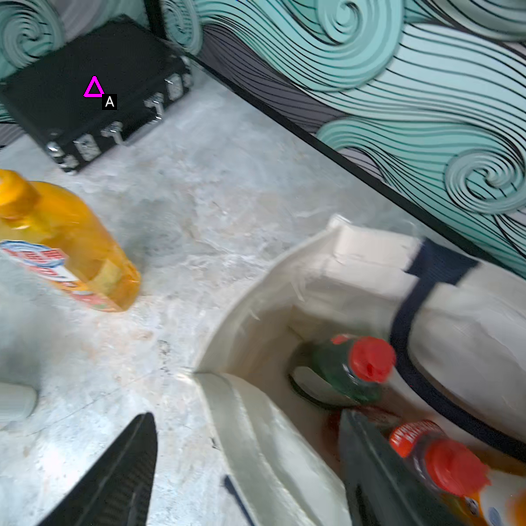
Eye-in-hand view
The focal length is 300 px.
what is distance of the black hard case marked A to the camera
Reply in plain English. It's about 20.8 inches away.
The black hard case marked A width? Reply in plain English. 11.7 inches wide.
